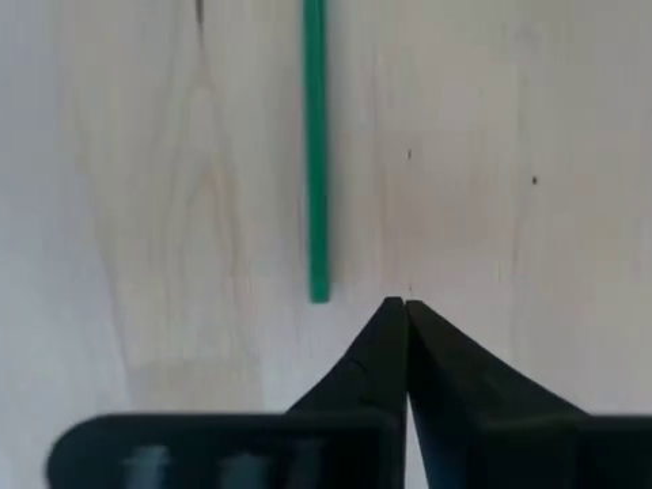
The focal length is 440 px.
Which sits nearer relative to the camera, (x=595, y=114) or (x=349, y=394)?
(x=349, y=394)

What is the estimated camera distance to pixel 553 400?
60mm

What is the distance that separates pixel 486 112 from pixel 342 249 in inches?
2.55

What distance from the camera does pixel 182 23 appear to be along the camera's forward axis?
0.132 m

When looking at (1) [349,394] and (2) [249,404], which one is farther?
(2) [249,404]

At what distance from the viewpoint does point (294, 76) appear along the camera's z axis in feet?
0.446

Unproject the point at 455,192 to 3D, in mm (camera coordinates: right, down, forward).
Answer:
(43, -17, 145)

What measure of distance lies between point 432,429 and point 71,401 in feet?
0.467

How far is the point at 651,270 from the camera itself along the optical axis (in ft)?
0.500

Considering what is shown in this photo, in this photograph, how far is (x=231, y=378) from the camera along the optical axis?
0.527 feet

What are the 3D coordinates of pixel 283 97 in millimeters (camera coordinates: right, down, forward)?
(-13, -46, 137)

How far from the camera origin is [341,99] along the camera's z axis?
0.451ft

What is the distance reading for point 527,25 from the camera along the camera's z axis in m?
0.132

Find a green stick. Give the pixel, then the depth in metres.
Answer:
(317, 162), 0.142 metres

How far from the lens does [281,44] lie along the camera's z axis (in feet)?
0.438

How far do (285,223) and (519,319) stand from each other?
0.091m

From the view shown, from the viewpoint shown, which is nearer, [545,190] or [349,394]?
[349,394]

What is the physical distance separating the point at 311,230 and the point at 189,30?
7.0 cm
